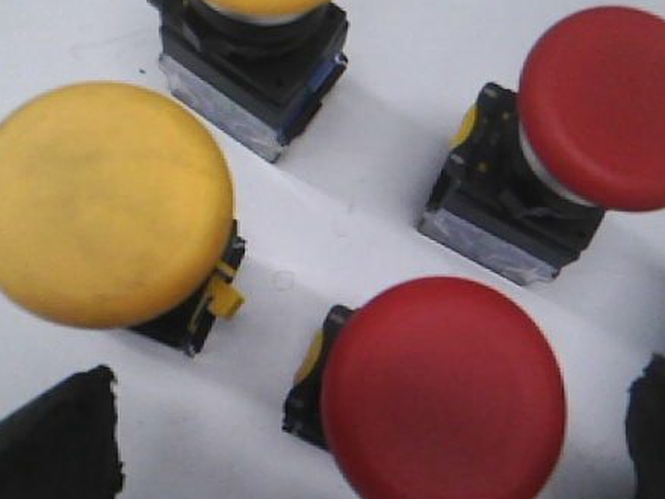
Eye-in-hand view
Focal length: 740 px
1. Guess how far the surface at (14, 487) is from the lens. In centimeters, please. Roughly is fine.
8 centimeters.
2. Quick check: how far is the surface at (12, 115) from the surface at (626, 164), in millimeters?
99 millimeters.
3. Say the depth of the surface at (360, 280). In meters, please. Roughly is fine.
0.19 meters.
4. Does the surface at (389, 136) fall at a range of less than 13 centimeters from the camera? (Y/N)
N.
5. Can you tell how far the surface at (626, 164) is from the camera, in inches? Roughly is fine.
5 inches.
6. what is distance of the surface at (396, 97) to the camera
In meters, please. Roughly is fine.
0.21 meters.
